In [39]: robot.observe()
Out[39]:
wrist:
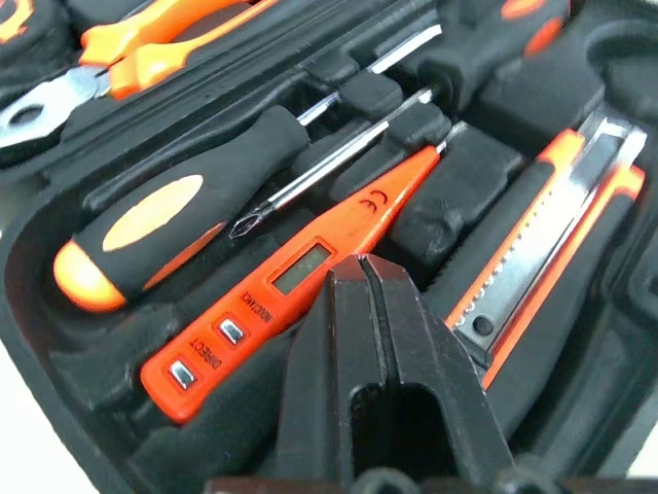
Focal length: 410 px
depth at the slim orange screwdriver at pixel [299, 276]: 4 inches.
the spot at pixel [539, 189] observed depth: 4 inches.
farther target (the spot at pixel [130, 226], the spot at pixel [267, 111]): The spot at pixel [267, 111].
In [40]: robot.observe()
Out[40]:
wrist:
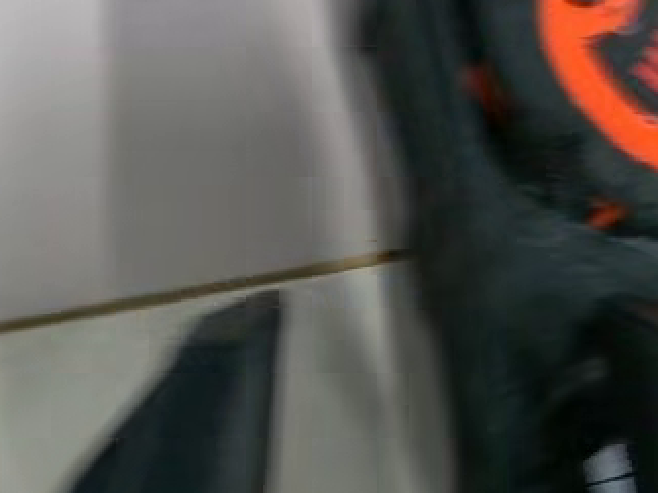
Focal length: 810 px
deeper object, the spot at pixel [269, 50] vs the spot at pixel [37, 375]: The spot at pixel [269, 50].
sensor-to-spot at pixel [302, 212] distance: 5 inches.
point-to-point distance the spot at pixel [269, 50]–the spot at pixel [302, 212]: 1 inch.
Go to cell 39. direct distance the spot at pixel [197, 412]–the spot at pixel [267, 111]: 3 inches.
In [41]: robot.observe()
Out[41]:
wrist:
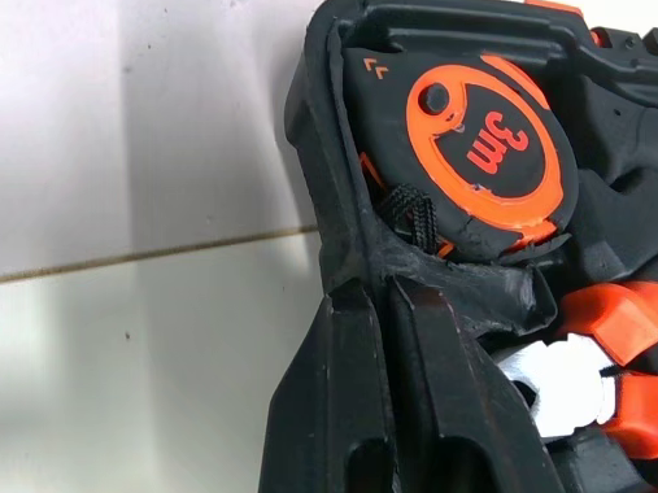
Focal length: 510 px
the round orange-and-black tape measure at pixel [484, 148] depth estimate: 5 inches.
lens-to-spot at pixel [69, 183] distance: 5 inches.
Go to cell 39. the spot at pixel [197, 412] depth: 3 inches.
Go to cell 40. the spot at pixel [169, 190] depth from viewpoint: 4 inches.
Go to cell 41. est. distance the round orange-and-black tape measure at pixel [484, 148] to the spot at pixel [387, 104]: 1 inch.
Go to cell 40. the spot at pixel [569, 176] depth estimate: 4 inches.
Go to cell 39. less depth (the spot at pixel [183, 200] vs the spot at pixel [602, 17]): The spot at pixel [183, 200].
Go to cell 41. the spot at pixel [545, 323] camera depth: 4 inches.
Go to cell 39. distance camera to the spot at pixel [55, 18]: 6 inches.
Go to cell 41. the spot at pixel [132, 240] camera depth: 5 inches.
